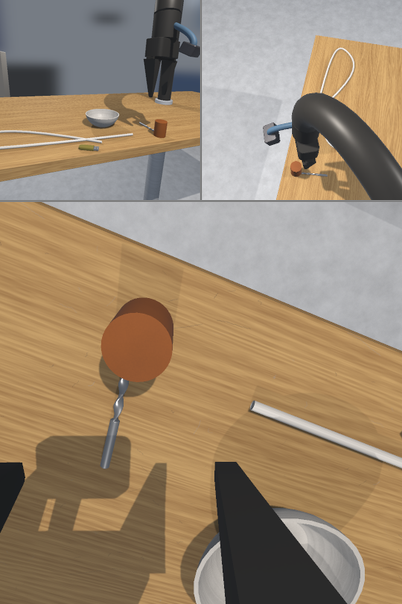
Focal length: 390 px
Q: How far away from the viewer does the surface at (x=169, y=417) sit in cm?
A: 24.9 centimeters or so.
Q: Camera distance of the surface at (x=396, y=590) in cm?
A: It's 32.1 centimeters away.
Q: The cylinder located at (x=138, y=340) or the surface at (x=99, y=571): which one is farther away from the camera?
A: I'd go with the surface at (x=99, y=571).
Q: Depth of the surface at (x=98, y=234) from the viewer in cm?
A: 20.4 centimeters or so.
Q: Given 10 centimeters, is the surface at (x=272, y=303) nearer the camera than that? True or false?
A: false
